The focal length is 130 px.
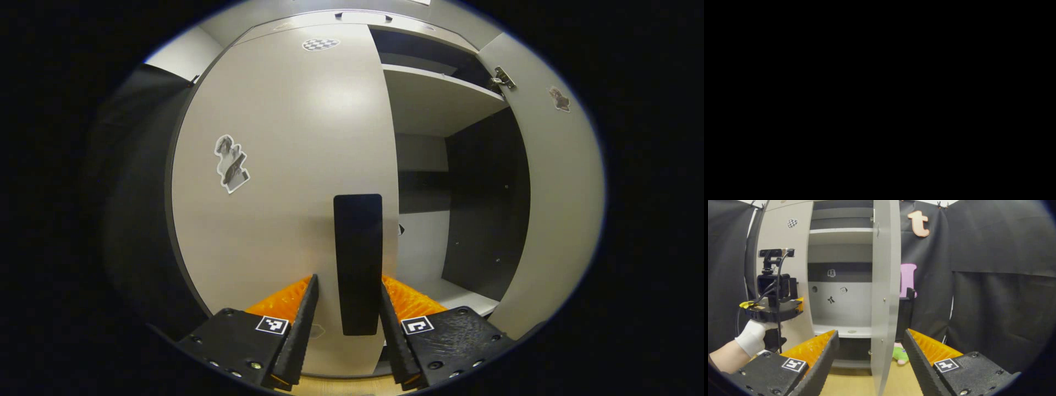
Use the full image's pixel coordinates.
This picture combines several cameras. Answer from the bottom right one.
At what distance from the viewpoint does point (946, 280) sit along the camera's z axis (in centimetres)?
107.4

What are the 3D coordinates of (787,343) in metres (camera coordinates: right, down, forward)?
(-0.424, 0.262, 0.459)

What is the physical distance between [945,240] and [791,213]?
118.5 centimetres

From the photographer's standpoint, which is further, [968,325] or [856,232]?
[968,325]

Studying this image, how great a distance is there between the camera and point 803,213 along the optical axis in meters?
0.321

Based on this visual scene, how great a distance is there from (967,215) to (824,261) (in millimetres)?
1184

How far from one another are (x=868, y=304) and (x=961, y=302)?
795 mm

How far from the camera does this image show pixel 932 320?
1.158 meters

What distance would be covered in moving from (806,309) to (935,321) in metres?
1.099

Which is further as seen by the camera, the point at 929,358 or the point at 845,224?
the point at 845,224

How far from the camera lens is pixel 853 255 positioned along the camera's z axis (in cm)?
71.0

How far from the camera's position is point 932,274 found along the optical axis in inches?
41.31

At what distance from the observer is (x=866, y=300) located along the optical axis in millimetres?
816

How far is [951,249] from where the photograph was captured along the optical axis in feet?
3.262

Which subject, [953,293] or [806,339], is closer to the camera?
[806,339]

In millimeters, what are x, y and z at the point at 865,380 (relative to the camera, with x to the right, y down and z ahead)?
(-81, 561, 627)

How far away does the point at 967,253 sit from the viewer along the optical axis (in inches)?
32.94
